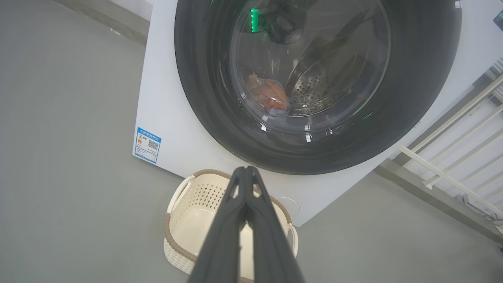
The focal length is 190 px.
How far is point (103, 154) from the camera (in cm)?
54.6
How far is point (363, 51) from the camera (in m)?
0.360
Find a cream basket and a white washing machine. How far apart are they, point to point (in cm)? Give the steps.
Cream basket: pixel (194, 203), depth ≈ 55.2 cm
White washing machine: pixel (292, 85), depth ≈ 48.3 cm
Gap across the image ≈ 41.7 cm
Depth gap = 55.2 − 48.3 = 6.9 cm
Total distance = √(gap across the image² + depth gap²) = √(41.7² + 6.9²) = 42.3 cm
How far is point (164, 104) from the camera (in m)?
0.457
